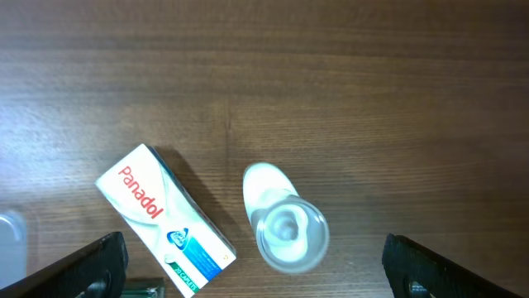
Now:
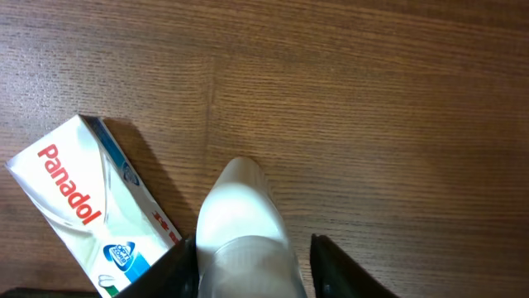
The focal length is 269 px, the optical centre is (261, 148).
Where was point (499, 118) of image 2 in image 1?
[429, 118]
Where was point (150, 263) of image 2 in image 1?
[199, 243]
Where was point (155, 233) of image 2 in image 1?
[202, 221]
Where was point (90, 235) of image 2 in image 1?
[156, 226]
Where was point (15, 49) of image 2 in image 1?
[92, 107]
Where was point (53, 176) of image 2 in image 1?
[129, 187]
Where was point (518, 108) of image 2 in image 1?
[440, 110]
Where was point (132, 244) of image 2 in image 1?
[186, 229]
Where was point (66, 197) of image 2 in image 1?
[139, 200]
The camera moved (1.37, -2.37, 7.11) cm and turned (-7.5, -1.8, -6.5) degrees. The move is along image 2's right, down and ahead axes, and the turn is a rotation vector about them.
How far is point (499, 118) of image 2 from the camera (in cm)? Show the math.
Same point in image 1: (429, 118)
Lens distortion: small
Without the rotation = (429, 118) rotated by (7.5, 1.8, 6.5) degrees = (449, 101)
Shift in x = 449 - 499 = -50 px
Pixels from centre = 449 - 261 = 188 px
Depth = (focal length * move right - pixels from centre * move ahead) / shift = (269 * 1.37 - 188 * 7.11) / (-50) = (368.53 - 1336.68) / (-50) = -968.15 / (-50) = 19.4 cm
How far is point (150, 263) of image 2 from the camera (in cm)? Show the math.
Same point in image 1: (199, 243)
Lens distortion: small
Without the rotation = (199, 243) rotated by (7.5, 1.8, 6.5) degrees = (202, 198)
Shift in y = 198 - 263 = -65 px
Pixels from centre = 198 - 148 = 50 px
Depth = (focal length * move down - pixels from centre * move ahead) / shift = (269 * (-2.37) - 50 * 7.11) / (-65) = (-637.53 - 355.5) / (-65) = -993.03 / (-65) = 15.3 cm
